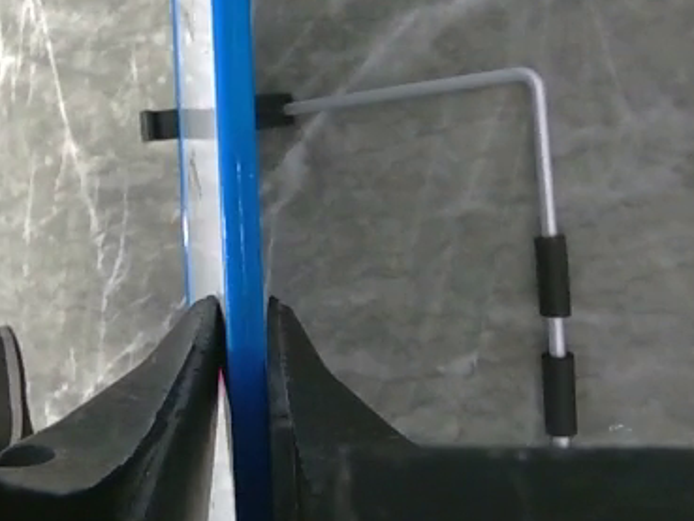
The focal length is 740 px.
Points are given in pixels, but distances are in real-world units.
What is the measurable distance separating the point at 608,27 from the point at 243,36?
0.166 m

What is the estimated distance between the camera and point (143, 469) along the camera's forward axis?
72 millimetres

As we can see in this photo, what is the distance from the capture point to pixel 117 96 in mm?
358

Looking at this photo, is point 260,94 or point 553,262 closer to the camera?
point 553,262

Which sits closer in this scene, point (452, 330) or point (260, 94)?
point (452, 330)

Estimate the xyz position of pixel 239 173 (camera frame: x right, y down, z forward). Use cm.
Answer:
(-1.5, -1.2, 9.9)

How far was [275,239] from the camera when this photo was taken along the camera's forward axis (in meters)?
0.314

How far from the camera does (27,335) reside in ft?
1.454

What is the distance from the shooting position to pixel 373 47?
27.4 cm

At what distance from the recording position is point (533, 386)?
0.862ft

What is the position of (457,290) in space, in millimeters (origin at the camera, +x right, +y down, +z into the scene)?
(39, 11, 273)

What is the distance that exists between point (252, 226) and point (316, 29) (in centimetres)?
20.4

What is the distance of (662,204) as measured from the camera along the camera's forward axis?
0.229m

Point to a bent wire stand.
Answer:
[538,157]

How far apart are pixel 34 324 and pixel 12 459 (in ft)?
1.309

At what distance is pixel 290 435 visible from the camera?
0.270 ft

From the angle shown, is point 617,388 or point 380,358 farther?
point 380,358

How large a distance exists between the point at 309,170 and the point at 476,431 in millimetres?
119
